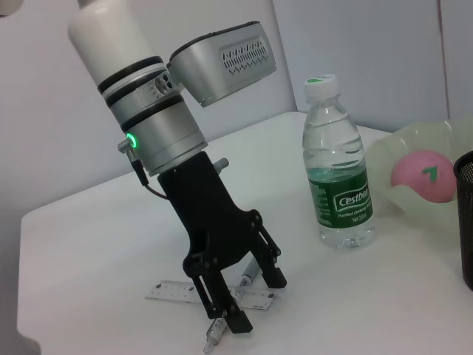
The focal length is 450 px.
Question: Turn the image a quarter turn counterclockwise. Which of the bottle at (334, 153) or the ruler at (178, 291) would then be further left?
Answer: The bottle

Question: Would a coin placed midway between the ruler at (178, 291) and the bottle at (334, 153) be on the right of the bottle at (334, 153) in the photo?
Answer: No

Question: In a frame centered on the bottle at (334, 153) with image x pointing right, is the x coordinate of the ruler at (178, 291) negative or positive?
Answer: Negative

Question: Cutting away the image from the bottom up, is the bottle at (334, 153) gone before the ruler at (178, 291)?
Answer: No

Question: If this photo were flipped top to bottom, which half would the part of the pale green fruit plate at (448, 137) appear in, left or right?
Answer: Right

